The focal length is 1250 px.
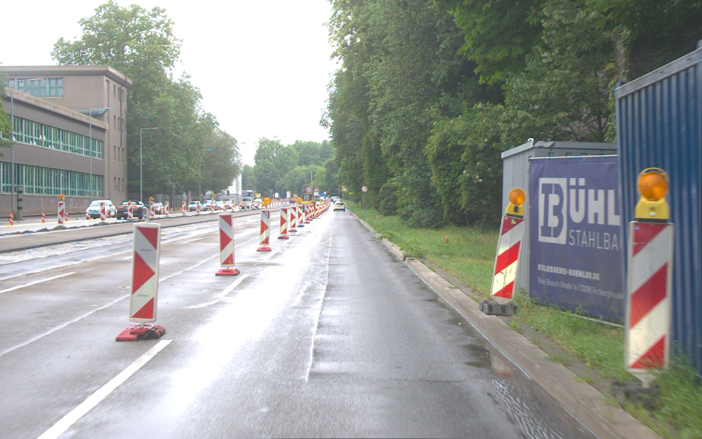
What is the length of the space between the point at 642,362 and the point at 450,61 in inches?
1741

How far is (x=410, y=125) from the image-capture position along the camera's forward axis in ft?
172

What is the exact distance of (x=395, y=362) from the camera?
38.6 feet

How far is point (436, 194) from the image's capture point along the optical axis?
54.2 meters

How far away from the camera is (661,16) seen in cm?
1922

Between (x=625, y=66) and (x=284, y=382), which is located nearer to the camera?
(x=284, y=382)

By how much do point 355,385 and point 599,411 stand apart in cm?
261

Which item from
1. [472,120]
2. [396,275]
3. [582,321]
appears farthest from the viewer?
[472,120]

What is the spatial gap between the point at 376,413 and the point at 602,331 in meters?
4.66

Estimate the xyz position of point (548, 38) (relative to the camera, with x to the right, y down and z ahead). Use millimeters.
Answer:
(4372, -3836, 27346)

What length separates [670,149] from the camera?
945 cm

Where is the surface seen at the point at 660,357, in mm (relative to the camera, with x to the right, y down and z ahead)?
(2127, 968, 8535)

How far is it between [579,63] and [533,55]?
20.5 ft

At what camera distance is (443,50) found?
180 feet

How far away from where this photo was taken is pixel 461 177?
147ft

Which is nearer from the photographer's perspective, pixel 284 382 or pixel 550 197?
pixel 284 382

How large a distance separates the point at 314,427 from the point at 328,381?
6.41 feet

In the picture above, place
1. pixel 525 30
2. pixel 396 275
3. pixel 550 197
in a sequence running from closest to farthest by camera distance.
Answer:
pixel 550 197 < pixel 396 275 < pixel 525 30

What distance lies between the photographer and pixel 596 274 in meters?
13.8

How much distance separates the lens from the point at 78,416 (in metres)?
8.69

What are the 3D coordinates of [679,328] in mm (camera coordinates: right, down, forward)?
(2239, 764, 8484)

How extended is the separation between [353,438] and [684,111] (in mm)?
3403

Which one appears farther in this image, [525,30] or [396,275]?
[525,30]
